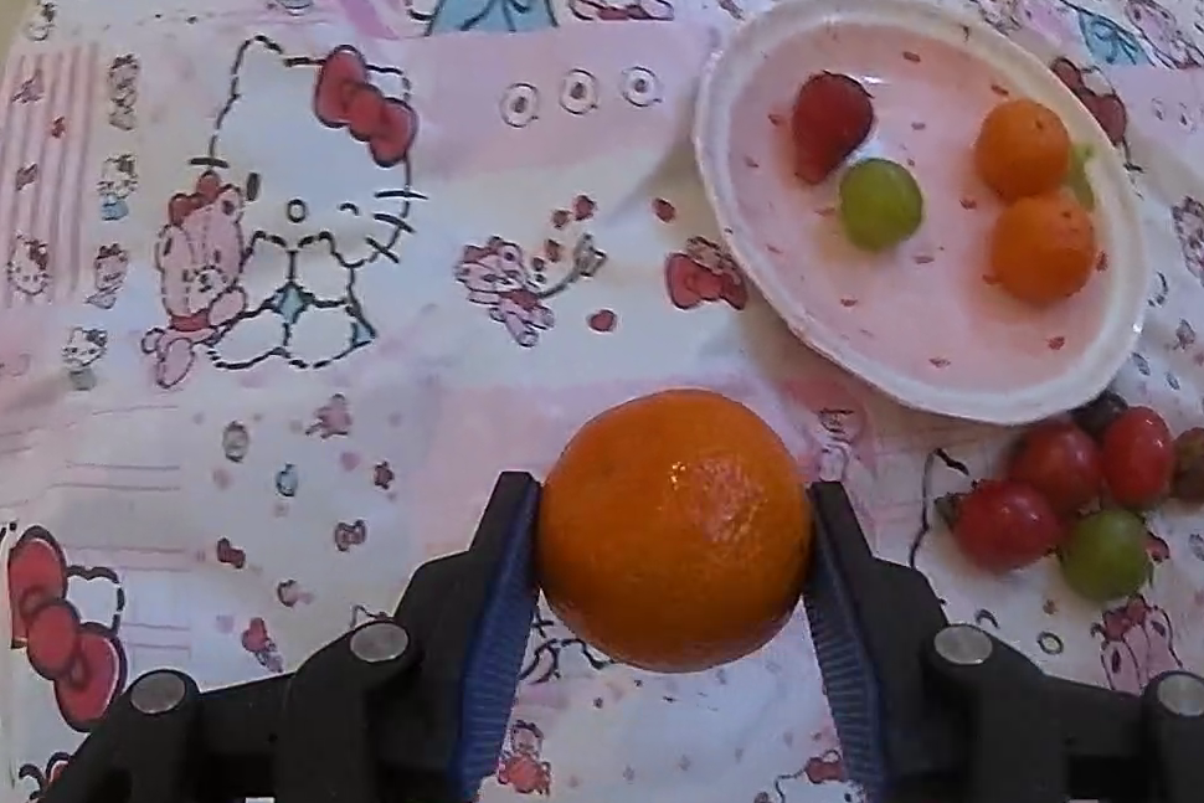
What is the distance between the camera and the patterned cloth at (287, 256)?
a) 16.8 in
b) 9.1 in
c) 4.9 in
b)
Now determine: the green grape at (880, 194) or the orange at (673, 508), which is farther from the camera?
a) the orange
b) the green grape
b)
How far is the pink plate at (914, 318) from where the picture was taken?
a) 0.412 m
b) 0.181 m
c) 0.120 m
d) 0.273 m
d)
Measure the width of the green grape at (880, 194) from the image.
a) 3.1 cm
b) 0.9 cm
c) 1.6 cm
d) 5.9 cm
a)
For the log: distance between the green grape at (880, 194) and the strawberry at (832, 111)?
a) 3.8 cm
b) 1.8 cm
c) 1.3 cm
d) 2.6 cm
a)
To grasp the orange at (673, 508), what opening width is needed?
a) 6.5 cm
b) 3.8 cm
b)
